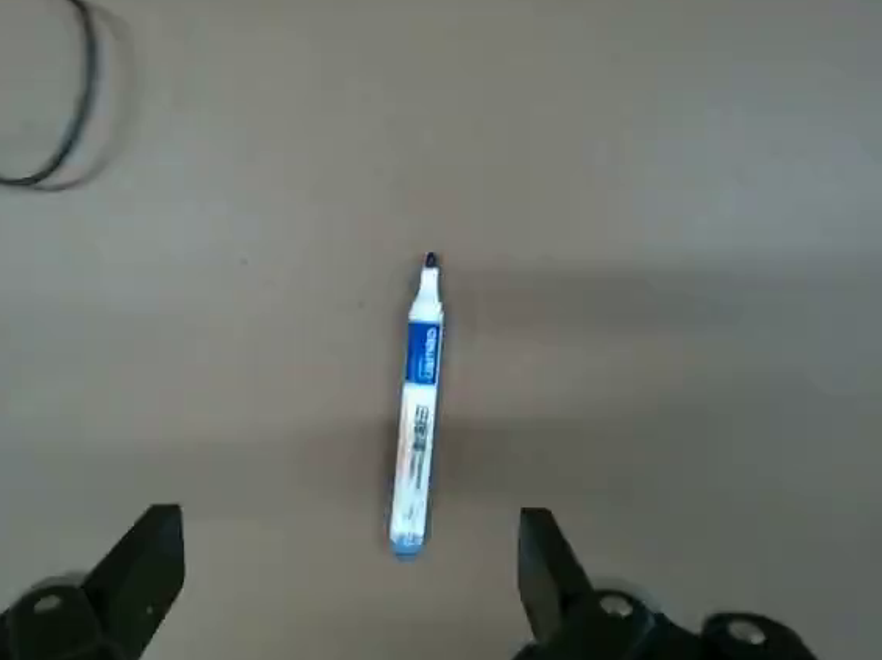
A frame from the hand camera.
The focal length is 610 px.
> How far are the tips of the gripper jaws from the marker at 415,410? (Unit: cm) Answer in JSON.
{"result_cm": 11.4}
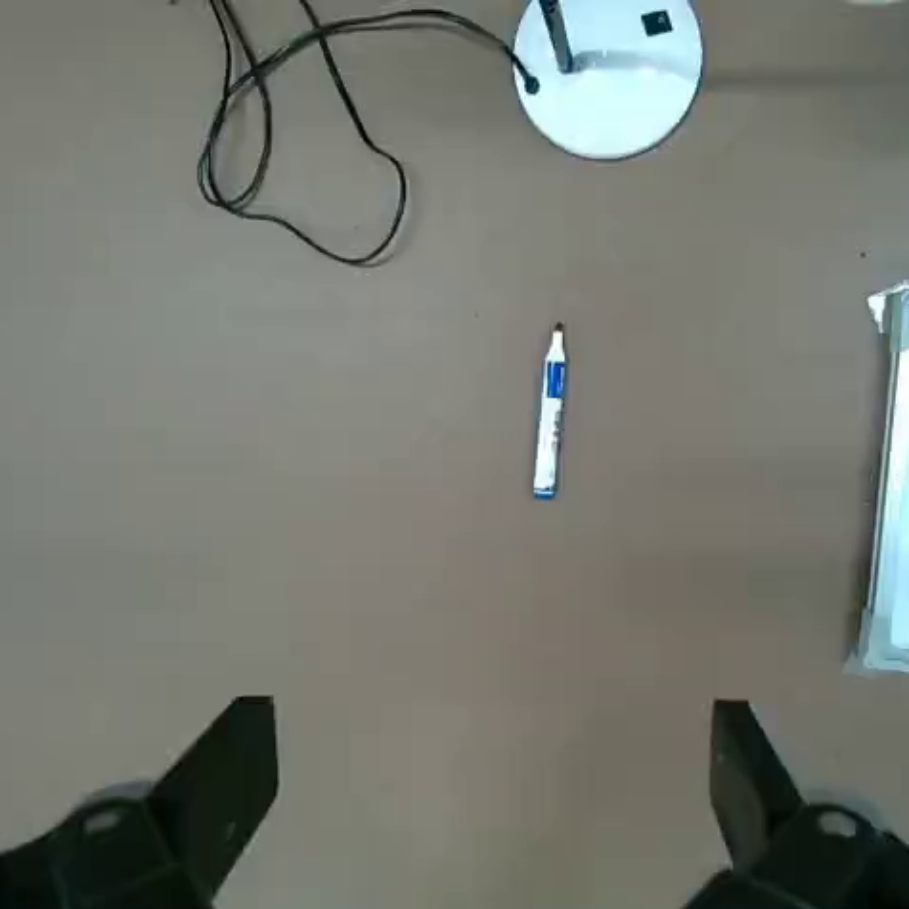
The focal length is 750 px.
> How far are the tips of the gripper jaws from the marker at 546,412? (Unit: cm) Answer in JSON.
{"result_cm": 43.6}
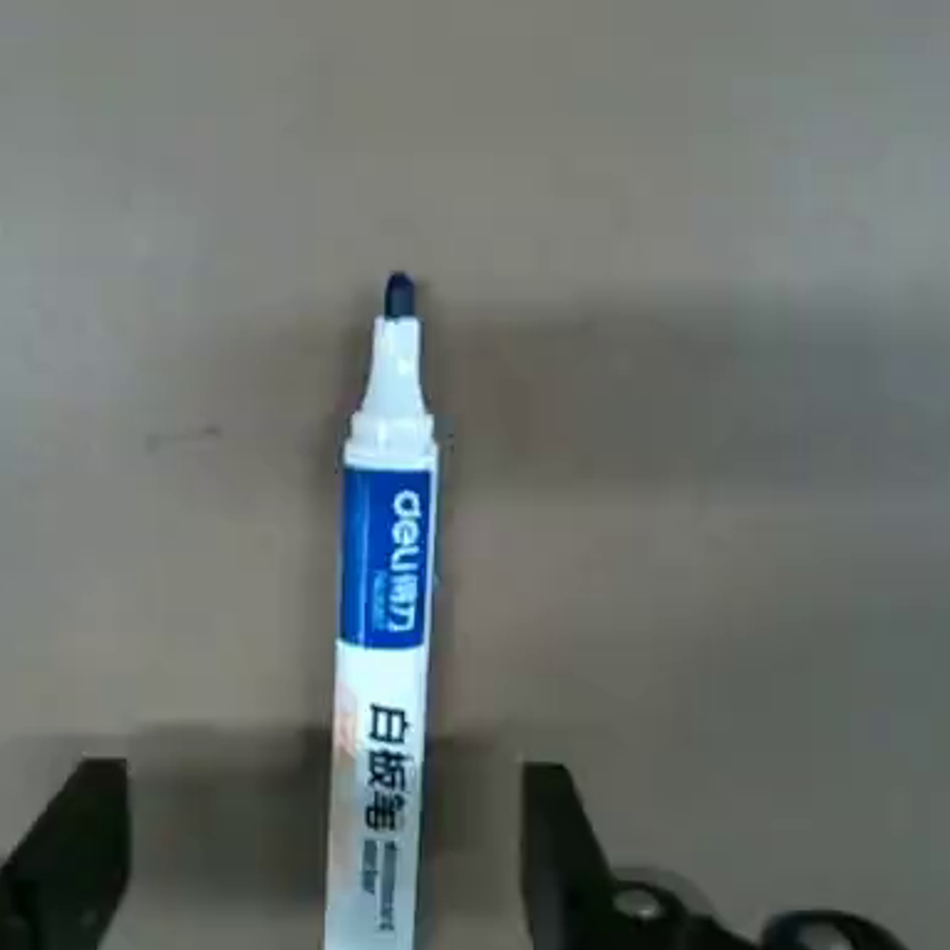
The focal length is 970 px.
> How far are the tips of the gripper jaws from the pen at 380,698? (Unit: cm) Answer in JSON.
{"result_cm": 2.2}
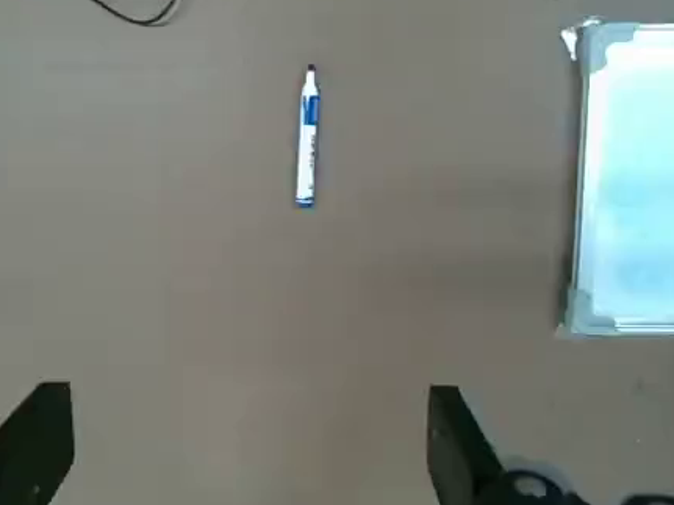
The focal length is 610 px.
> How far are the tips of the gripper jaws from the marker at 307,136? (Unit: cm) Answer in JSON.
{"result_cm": 44.7}
